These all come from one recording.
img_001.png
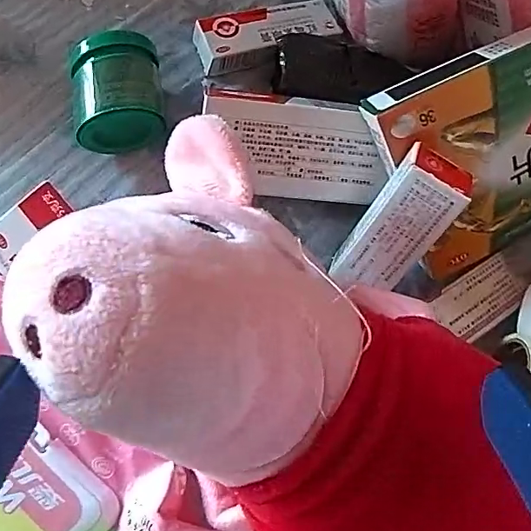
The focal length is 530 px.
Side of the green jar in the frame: left.
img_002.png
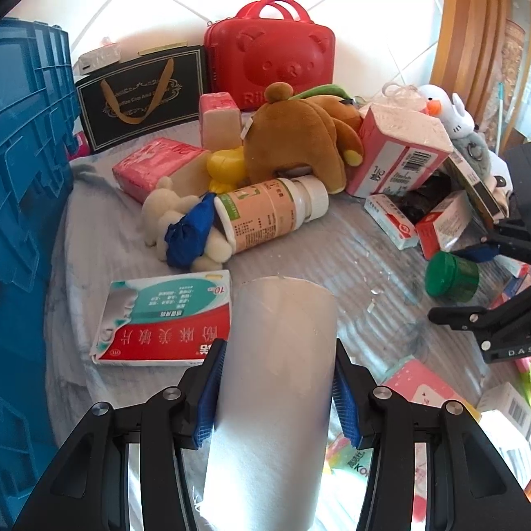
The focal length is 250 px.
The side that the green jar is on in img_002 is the right.
